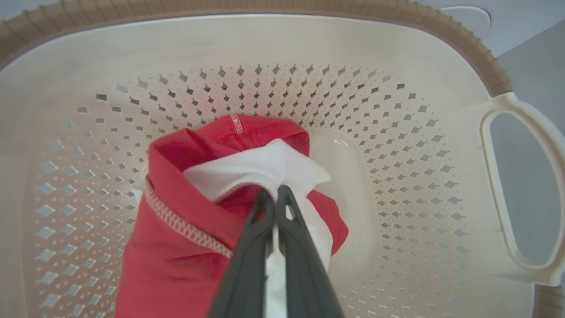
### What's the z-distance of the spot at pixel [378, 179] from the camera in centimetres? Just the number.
19.2

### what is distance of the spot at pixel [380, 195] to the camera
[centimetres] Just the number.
19.3

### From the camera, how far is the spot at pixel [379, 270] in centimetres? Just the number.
18.5

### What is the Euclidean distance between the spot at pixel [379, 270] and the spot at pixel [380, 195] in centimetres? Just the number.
6.5

